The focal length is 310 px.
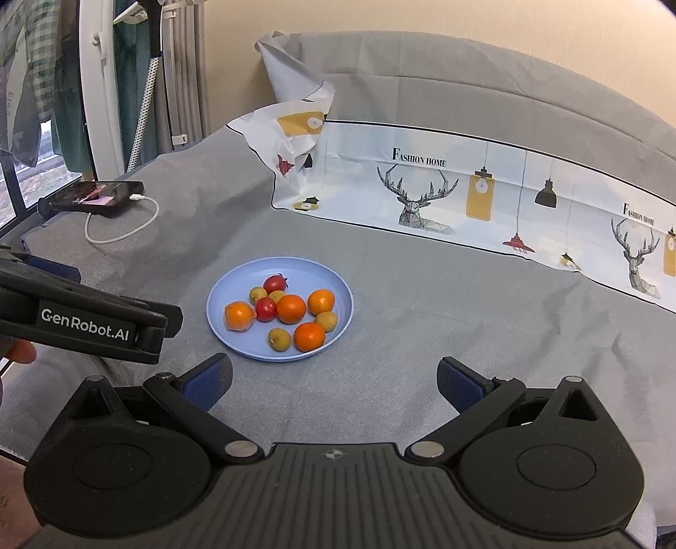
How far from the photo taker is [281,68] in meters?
0.650

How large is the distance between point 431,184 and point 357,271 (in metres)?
0.326

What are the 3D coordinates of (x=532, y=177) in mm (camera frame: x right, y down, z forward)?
(451, -243, 591)

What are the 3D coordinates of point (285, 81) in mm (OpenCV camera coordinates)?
(-122, -495, 655)

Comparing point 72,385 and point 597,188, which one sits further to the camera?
point 597,188

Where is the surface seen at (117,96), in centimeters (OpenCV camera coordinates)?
(-72.3, -62.3, 72.3)

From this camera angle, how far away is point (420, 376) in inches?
14.11

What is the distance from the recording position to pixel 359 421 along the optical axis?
31.1 centimetres

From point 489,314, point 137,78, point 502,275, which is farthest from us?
point 137,78

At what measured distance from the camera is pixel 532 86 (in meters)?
0.506

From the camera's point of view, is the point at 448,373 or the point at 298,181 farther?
the point at 298,181

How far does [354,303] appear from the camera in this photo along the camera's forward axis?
0.458 meters

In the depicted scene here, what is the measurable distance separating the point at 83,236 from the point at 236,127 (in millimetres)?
402

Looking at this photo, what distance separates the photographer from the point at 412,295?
0.476 meters

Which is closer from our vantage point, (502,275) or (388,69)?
(502,275)

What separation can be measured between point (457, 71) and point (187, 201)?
623mm

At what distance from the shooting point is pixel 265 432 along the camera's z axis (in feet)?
0.969

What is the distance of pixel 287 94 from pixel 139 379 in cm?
67.8

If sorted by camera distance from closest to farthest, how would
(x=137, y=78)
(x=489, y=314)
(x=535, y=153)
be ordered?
1. (x=489, y=314)
2. (x=535, y=153)
3. (x=137, y=78)

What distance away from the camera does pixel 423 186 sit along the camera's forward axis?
694 mm

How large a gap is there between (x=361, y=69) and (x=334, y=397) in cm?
69.1

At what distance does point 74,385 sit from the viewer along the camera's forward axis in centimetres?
23.8

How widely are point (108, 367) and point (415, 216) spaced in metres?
0.627
